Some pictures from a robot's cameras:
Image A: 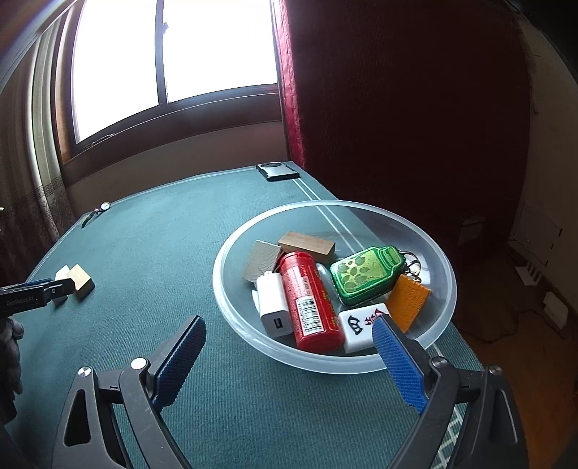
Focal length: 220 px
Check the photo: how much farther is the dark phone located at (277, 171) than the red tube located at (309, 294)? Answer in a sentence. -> The range offset of the dark phone located at (277, 171) beyond the red tube located at (309, 294) is 363 millimeters.
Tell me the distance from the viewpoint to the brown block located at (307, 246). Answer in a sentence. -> The estimated depth of the brown block located at (307, 246) from the camera is 243 millimeters.
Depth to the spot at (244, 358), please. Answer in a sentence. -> From the lens, the spot at (244, 358) is about 156 millimeters away.
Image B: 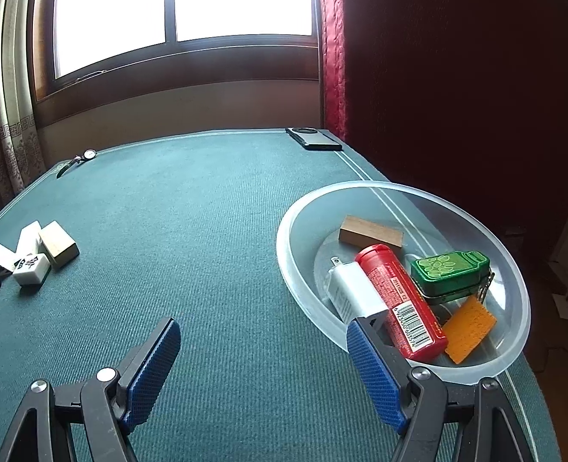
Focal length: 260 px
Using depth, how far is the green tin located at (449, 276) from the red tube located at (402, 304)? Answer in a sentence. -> The real-world distance between the green tin located at (449, 276) and the red tube located at (402, 304) is approximately 42 millimeters.
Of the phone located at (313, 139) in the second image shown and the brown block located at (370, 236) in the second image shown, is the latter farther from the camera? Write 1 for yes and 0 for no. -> 0
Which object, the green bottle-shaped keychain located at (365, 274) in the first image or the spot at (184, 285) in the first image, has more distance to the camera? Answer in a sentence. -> Checking the green bottle-shaped keychain located at (365, 274) in the first image against the spot at (184, 285) in the first image, the farther from the camera turns out to be the spot at (184, 285) in the first image.
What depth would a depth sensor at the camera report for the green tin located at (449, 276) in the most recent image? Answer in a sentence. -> Relative to the camera, the green tin located at (449, 276) in the most recent image sits at a depth of 153 millimeters.
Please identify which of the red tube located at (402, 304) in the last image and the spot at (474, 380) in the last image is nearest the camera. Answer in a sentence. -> Weighing the red tube located at (402, 304) in the last image against the spot at (474, 380) in the last image for camera distance, the nearer is the spot at (474, 380) in the last image.
